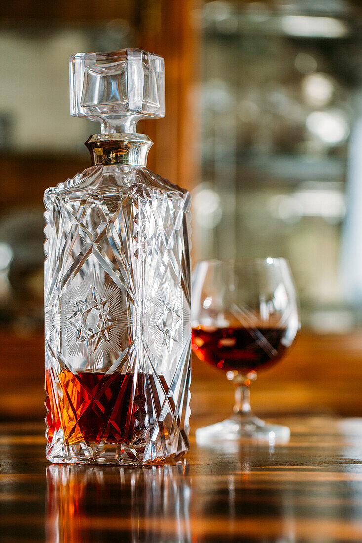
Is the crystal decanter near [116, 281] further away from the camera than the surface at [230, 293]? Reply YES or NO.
NO.

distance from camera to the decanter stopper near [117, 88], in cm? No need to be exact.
~65 centimeters.

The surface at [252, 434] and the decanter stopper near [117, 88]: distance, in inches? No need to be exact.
~11 inches.

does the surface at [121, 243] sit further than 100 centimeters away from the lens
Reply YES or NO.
NO.

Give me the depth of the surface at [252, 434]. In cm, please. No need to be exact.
~75 centimeters.

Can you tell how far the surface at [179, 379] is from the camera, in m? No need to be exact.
~0.66 meters.

